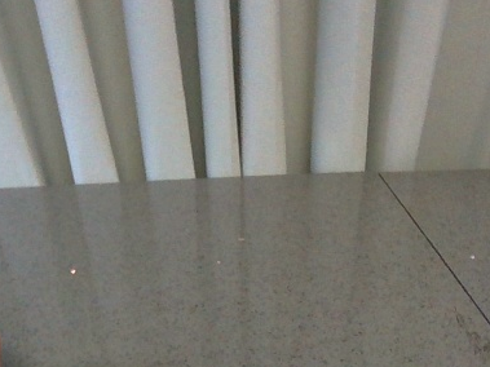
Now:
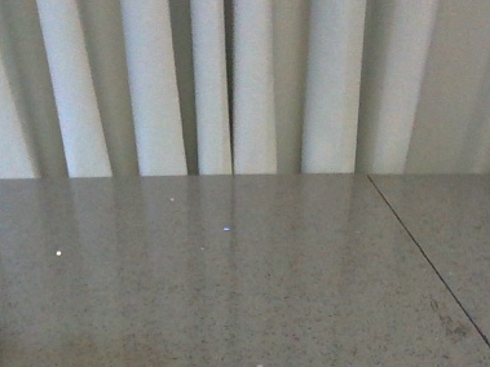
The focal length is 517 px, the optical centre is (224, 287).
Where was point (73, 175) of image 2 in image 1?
[78, 181]
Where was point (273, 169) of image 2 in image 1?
[283, 170]
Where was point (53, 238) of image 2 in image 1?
[65, 254]
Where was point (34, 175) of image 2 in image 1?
[39, 182]
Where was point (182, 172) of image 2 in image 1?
[191, 175]
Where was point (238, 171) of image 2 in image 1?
[247, 172]
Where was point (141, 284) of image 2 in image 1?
[161, 304]
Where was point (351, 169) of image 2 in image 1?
[361, 168]
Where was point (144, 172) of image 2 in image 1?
[151, 177]
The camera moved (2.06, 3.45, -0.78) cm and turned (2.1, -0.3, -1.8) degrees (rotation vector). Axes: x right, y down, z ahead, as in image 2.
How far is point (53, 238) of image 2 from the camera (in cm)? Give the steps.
In image 1: (65, 254)
Lens distortion: small
With the camera's turn undone = (65, 254) rotated by (-2.1, 0.3, 1.8) degrees = (69, 268)
Disparity in y = 268 - 238 = 30 px
Pixels from centre = 268 - 287 = -19 px
Depth = (focal length * move down - pixels from centre * move ahead) / disparity = (517 * 3.45 - (-19) * (-0.78)) / 30 = (1783.65 - 14.82) / 30 = 1768.83 / 30 = 59.0 cm
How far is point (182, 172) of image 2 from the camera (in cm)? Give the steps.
In image 1: (191, 175)
Lens distortion: small
With the camera's turn undone = (191, 175) rotated by (-2.1, 0.3, 1.8) degrees = (197, 194)
Disparity in y = 194 - 172 = 22 px
Pixels from centre = 194 - 287 = -93 px
Depth = (focal length * move down - pixels from centre * move ahead) / disparity = (517 * 3.45 - (-93) * (-0.78)) / 22 = (1783.65 - 72.54) / 22 = 1711.11 / 22 = 77.8 cm
